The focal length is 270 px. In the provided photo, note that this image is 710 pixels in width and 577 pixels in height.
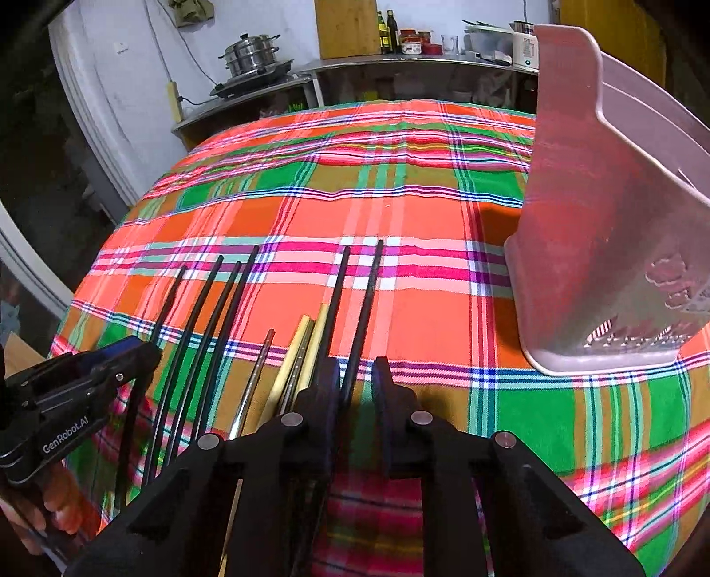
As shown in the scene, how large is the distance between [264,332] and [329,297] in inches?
1.66

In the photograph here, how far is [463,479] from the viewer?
5.2 cm

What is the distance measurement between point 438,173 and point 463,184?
0.079ft

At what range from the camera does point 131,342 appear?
0.448ft

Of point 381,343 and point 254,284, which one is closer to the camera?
point 381,343

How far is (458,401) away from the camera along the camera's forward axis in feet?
0.360

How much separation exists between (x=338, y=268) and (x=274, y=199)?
0.101m

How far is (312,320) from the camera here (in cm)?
14.6

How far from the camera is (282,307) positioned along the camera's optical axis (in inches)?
6.09

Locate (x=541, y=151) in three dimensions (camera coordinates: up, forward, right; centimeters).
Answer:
(6.7, 8.9, 8.7)

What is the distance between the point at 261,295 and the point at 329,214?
7.8cm

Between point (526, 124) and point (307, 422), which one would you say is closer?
point (307, 422)

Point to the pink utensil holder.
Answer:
(612, 231)

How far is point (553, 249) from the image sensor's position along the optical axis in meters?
0.091

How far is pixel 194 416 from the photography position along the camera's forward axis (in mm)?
124

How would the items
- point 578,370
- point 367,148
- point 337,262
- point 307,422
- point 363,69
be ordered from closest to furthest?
point 307,422, point 578,370, point 337,262, point 367,148, point 363,69

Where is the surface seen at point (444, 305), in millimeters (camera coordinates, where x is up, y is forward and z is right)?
(-4, 139, 48)

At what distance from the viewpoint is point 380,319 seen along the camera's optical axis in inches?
5.53
